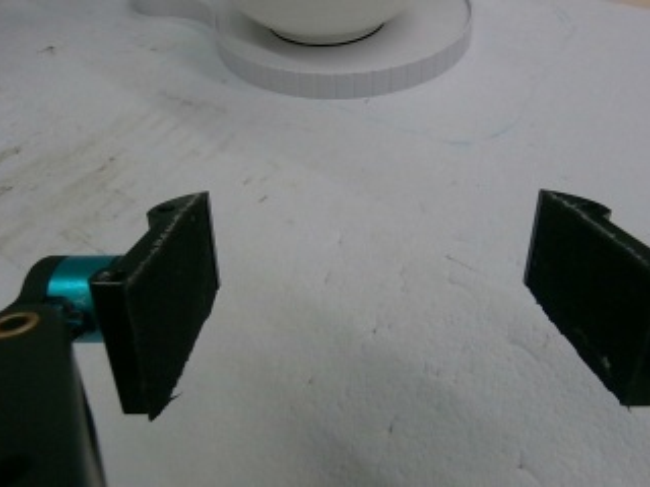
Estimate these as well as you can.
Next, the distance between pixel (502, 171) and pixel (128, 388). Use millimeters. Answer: 176 mm.
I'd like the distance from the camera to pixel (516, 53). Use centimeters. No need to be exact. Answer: 26 cm.
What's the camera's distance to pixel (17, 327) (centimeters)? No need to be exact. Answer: 7 cm.
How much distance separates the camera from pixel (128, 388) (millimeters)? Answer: 76 mm.
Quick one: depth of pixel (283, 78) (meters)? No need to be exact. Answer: 0.24 m.
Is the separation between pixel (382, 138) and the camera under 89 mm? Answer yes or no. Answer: No.
